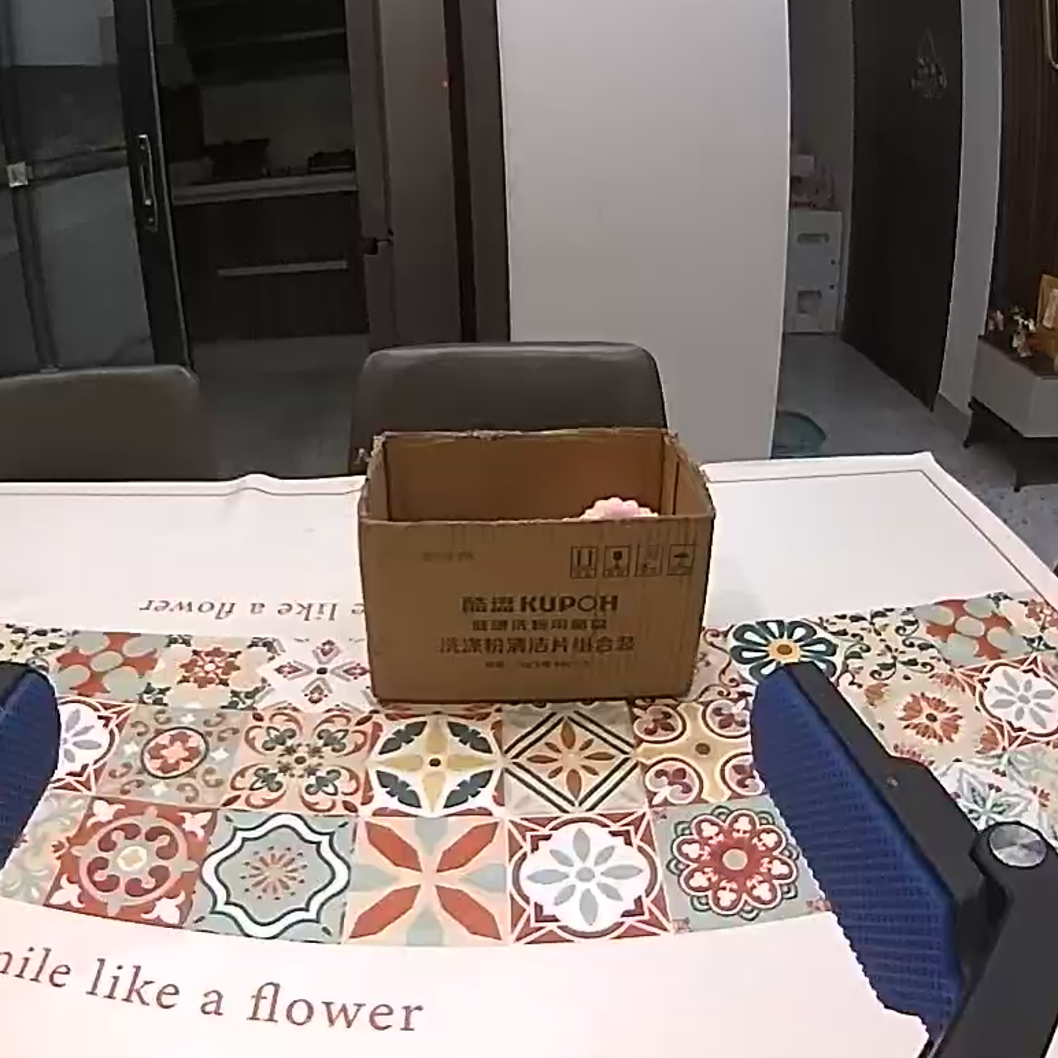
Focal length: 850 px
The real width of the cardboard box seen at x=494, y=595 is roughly 8.7 inches.
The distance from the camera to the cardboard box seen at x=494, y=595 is 20.9 inches.
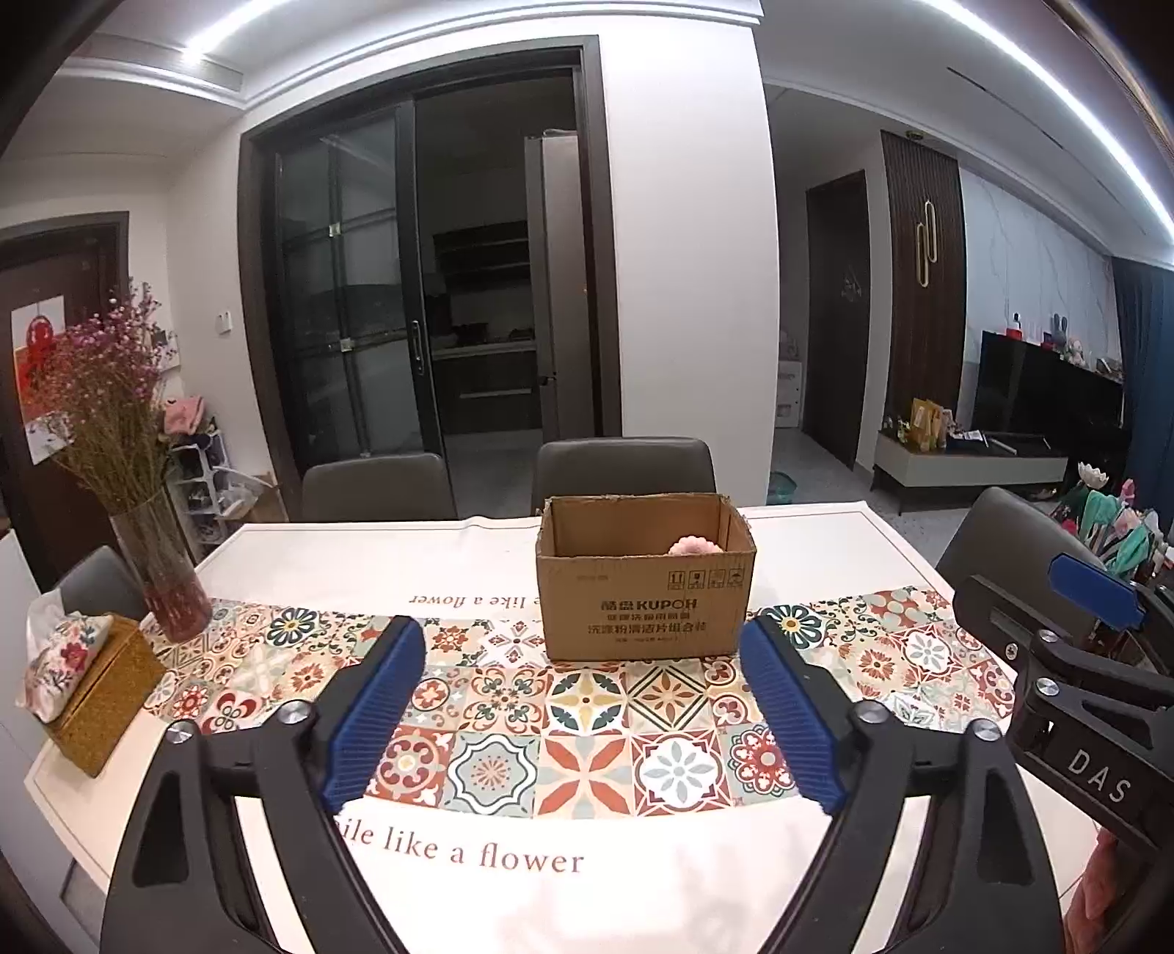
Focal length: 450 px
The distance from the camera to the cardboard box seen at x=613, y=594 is 18.0 inches.
